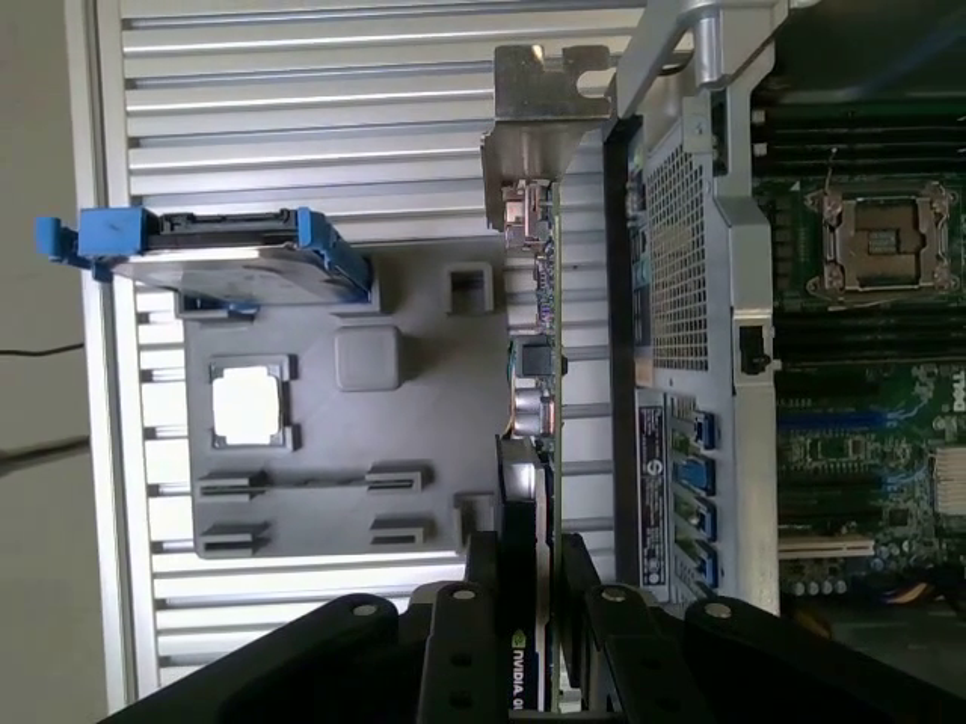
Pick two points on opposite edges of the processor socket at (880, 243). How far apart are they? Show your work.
Real size ≈ 7.4 cm
Edges: (877, 186), (883, 300)
Size in pixels = √((883 - 877)² + (300 - 186)²) = 114 px
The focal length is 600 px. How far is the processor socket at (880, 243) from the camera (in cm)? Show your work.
Distance from the camera = focal length · real size / size in pixels = 600 · 7.4 / 114 = 38.9 cm
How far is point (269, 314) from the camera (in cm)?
39.5
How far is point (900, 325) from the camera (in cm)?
38.4
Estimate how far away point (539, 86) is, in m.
0.14
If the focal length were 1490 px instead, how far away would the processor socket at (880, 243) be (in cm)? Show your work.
Distance from the camera = focal length · real size / size in pixels = 1490 · 7.4 / 114 = 96.7 cm
